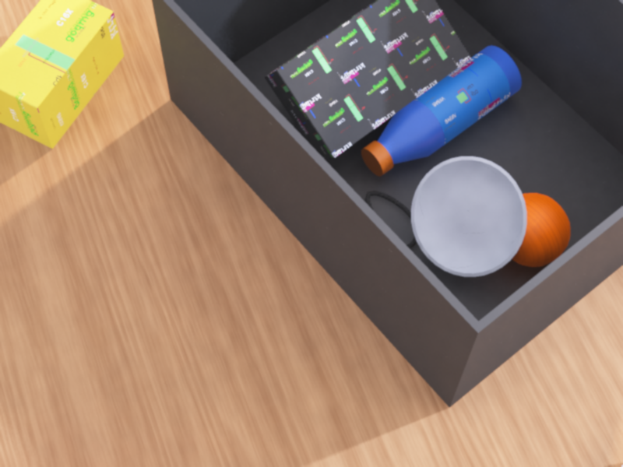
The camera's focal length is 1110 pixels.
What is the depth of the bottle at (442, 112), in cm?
104.2
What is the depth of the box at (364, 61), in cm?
100.2
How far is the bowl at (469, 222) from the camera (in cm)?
95.3
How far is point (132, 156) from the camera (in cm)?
104.8
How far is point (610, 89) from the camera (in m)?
1.00
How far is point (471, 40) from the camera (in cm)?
110.9
